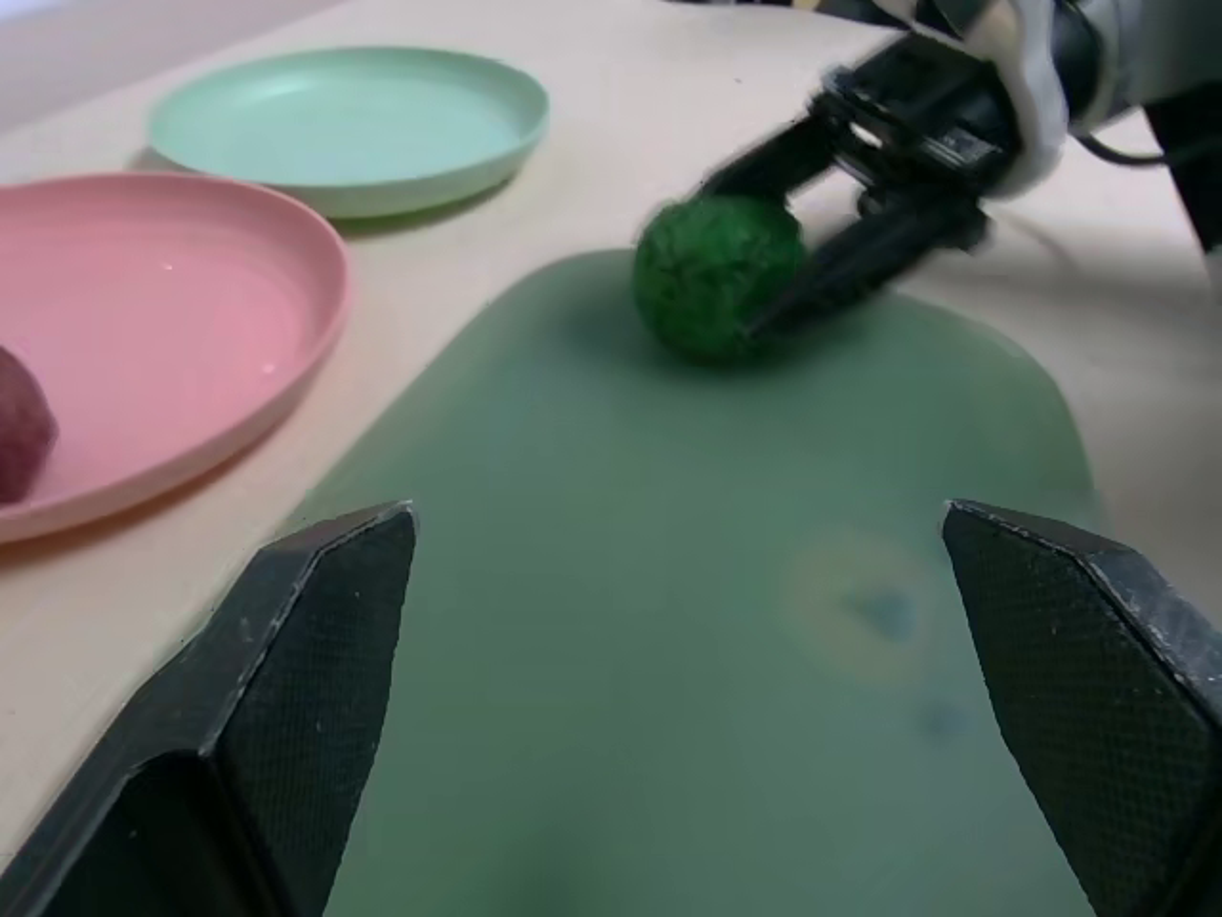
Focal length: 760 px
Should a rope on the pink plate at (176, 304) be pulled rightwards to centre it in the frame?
yes

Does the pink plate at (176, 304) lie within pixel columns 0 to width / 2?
yes

